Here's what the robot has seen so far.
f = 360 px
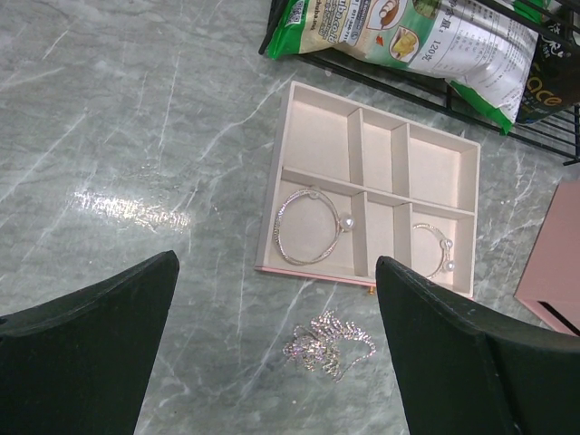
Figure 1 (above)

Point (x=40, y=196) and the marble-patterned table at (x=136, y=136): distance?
8.4 cm

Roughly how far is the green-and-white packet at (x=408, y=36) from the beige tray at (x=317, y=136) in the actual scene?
11.3 cm

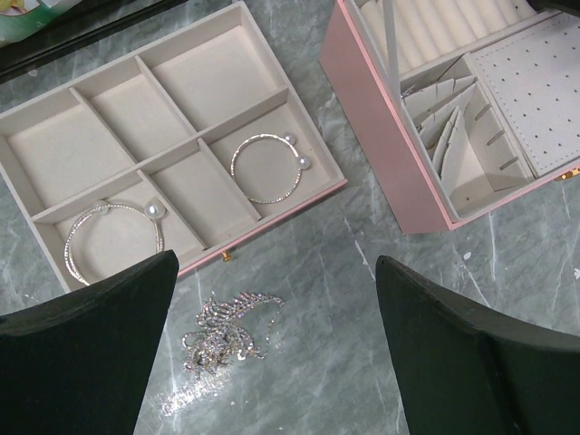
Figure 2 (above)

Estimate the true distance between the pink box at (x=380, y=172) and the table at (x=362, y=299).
10.7 cm

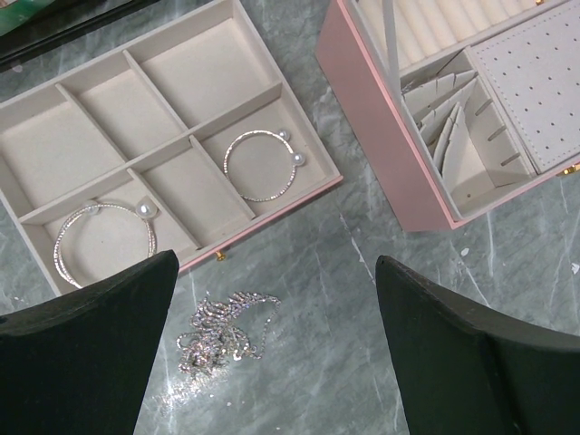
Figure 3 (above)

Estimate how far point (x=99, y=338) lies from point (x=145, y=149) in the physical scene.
21.8 cm

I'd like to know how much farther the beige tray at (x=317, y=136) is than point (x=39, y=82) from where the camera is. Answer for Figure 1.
7.4 cm

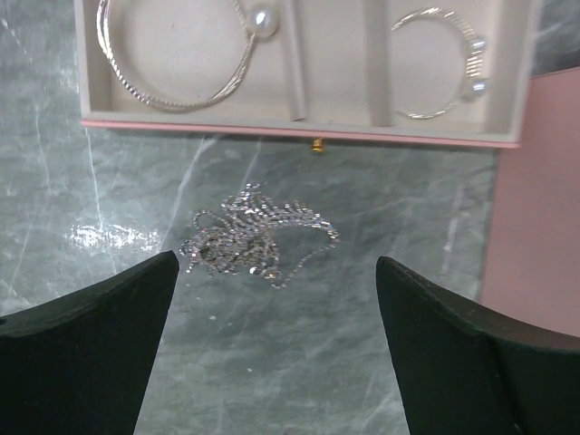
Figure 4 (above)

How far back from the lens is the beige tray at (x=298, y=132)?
17.2 cm

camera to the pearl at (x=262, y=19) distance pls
17.3 cm

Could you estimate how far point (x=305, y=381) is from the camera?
23.7 cm

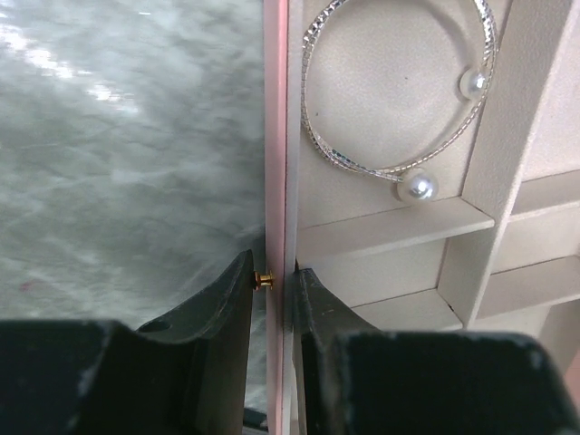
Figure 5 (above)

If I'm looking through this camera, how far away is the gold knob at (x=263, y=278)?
14.5 cm

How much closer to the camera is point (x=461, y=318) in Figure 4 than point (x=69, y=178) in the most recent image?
4.7 cm

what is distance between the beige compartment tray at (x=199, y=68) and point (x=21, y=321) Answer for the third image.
25.6 cm

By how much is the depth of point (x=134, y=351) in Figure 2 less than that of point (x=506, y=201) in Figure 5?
2.5 cm

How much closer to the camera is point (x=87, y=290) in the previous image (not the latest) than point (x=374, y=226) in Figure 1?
25.4 cm

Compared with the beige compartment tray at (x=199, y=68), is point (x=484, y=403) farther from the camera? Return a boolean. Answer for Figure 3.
False

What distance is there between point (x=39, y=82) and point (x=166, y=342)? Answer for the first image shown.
22.5 cm

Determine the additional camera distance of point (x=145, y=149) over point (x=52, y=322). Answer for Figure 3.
20.4 cm

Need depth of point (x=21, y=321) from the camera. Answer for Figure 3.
7.7 cm

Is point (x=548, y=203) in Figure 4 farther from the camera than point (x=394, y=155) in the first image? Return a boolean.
False

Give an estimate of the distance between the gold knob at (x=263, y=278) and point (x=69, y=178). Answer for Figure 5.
8.1 cm

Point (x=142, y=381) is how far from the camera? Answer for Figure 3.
11.7 cm

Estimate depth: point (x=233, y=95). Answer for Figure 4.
18.6 cm

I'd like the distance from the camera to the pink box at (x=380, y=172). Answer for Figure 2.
29.0 cm

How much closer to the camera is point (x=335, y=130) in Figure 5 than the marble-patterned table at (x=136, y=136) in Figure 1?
15.2 cm

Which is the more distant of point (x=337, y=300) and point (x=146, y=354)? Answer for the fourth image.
Point (x=337, y=300)

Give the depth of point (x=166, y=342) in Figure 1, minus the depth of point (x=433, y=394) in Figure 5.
25.0 cm

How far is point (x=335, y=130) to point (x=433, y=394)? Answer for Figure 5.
11.8 cm

